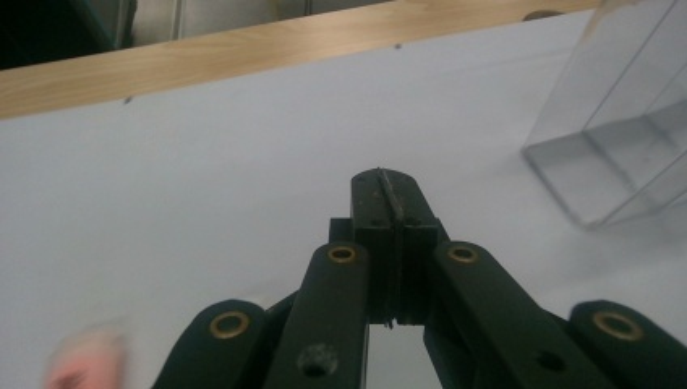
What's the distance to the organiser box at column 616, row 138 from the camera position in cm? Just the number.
20.5
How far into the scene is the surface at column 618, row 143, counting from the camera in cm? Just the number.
20.3
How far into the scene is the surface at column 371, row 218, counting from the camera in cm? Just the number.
8.8
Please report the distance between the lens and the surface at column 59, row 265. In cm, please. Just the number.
17.7
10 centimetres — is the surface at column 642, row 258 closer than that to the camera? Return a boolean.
False
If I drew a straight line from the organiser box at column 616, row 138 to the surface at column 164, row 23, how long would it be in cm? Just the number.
195.1
